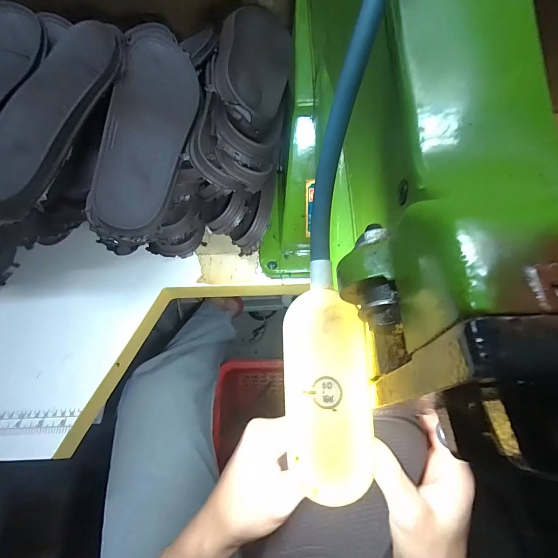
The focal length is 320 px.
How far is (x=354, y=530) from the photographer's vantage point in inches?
10.14

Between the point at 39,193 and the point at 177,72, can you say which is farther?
the point at 177,72

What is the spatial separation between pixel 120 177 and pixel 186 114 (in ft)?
0.38

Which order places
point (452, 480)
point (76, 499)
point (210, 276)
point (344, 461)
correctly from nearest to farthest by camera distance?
point (344, 461) → point (452, 480) → point (210, 276) → point (76, 499)

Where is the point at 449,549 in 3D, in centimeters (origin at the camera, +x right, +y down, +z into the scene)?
(11.6, 18.5, 22.0)

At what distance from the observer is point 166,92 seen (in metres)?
0.39

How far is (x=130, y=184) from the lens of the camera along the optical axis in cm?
35.1

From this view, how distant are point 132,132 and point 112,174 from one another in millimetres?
56

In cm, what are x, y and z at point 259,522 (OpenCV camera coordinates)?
(-1.4, 17.5, 23.1)

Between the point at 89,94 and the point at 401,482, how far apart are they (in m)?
0.48

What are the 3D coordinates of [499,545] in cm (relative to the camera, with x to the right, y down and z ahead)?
(61.0, 73.8, 89.2)

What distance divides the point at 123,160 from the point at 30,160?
9.1cm

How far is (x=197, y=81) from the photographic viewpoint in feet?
1.36

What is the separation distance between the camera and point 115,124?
35.5 cm

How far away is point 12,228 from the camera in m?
0.44

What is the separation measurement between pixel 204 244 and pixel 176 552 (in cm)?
34.9

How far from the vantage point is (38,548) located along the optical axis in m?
0.69

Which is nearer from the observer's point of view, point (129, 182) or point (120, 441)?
point (129, 182)

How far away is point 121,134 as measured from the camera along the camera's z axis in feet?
1.16

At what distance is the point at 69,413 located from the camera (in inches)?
14.90

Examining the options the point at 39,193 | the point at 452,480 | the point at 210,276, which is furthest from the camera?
the point at 210,276

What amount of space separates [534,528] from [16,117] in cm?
124.9

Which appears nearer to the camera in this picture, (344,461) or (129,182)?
(344,461)
